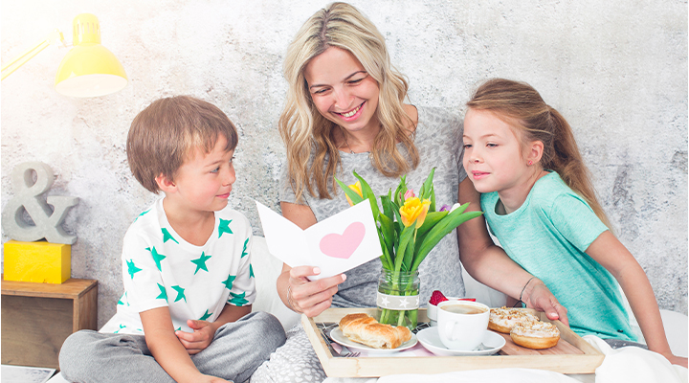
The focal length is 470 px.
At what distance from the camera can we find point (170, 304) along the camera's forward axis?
4.15 feet

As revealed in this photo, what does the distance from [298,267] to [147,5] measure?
1.58 metres

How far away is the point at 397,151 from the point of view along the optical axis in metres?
1.37

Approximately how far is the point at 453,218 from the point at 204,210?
725 millimetres

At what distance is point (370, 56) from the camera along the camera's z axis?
123cm

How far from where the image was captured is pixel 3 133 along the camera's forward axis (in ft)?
6.68

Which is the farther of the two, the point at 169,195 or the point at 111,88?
the point at 111,88

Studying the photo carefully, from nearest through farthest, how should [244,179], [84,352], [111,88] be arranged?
[84,352]
[111,88]
[244,179]

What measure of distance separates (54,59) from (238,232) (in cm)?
130

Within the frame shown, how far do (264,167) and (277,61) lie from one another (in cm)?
45

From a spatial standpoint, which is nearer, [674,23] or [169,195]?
[169,195]

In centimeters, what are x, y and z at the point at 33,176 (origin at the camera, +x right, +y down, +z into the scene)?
(-137, -7, 206)

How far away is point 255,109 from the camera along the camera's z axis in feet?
6.53

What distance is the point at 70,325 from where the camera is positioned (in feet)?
6.51

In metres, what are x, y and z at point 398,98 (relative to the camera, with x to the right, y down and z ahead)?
(0.16, -0.28, 1.39)

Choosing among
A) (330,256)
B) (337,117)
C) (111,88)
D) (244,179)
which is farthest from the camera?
(244,179)

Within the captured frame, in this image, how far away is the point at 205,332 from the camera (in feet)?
4.07

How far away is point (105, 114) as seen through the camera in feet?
6.62

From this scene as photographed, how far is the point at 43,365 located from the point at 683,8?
3.08 metres

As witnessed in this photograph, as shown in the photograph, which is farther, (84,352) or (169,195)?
(169,195)

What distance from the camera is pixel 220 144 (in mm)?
1277

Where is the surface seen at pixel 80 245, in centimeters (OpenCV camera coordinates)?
(-117, 24, 208)

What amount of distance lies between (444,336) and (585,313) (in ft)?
2.23
